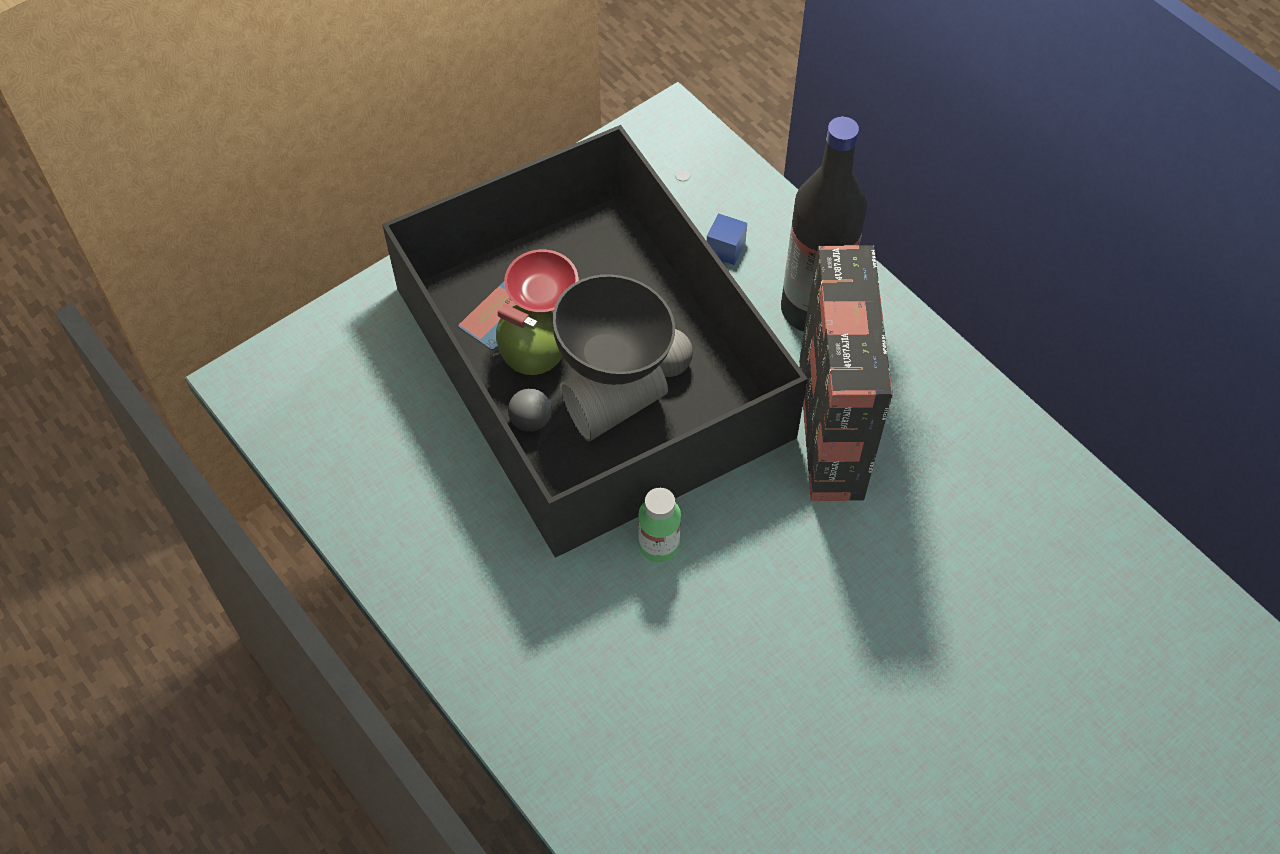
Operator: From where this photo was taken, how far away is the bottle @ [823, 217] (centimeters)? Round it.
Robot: 156
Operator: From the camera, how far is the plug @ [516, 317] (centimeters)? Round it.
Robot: 162
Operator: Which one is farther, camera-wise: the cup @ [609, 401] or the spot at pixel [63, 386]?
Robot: spot at pixel [63, 386]
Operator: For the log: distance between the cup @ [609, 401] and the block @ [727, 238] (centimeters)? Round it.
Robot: 28
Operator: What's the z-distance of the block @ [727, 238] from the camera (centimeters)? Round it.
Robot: 175
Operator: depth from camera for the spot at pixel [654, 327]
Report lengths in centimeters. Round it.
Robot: 162
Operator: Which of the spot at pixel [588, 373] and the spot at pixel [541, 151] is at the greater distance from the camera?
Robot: spot at pixel [541, 151]
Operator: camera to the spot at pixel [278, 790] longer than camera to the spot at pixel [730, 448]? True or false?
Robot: true
